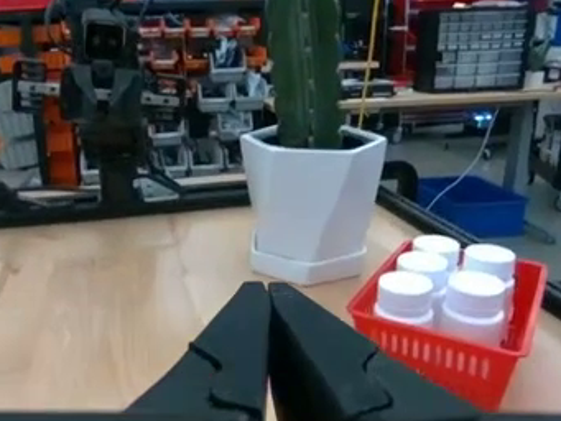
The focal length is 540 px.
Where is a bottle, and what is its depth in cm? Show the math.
Location: (403, 288)
Edge pixels: (378, 297), (430, 301)
Size in the image = sqrt((430 - 378)**2 + (301 - 297)**2) = 52 px
Real size ~ 3.4 cm
Depth = focal length * real size / size in the image = 540 * 3.4 / 52 = 35.3 cm
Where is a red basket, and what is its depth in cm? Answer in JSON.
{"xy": [469, 367], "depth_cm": 33.2}
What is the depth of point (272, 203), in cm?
51.8
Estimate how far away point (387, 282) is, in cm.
37.1
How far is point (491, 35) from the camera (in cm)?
250.1
